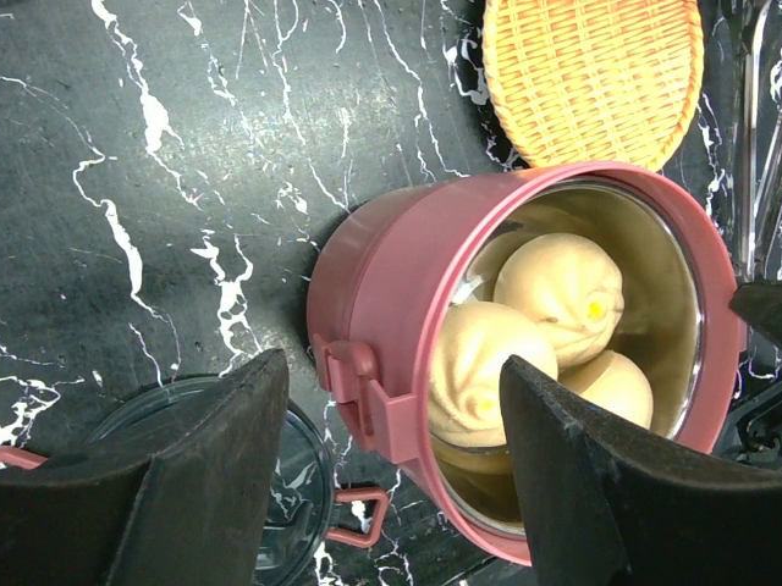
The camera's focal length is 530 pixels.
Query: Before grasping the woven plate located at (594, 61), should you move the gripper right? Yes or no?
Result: yes
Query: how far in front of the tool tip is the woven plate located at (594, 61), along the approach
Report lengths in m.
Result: 0.263 m
